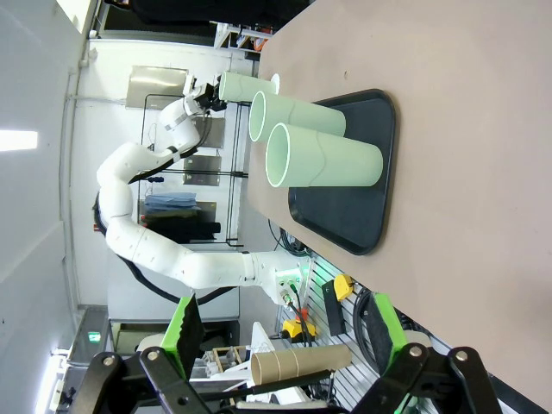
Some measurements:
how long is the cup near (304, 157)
about 0.172 meters
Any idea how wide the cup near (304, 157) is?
about 0.072 meters
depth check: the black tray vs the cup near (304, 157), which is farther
the black tray
